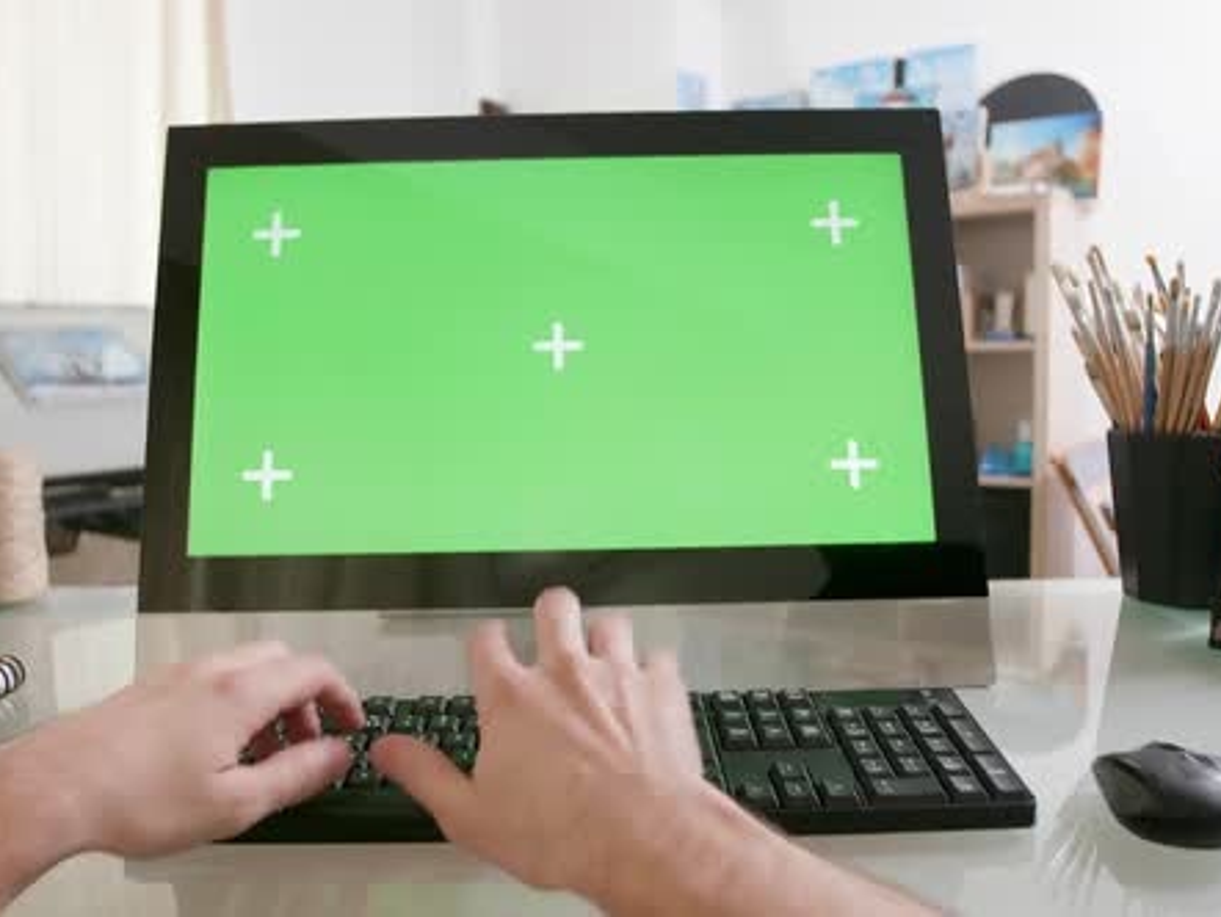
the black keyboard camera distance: 77.1 centimeters
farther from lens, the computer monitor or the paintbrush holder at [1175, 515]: the paintbrush holder
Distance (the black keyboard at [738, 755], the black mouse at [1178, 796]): 21.9 centimeters
